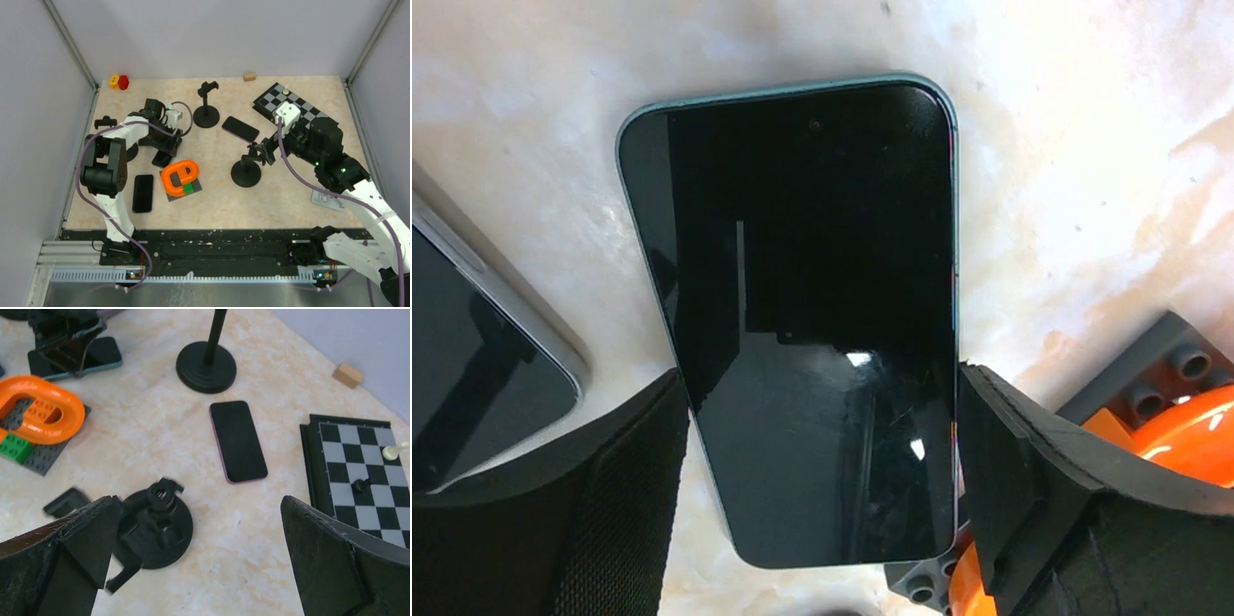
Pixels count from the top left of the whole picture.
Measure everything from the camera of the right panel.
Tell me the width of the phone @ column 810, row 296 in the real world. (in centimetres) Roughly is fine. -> 7
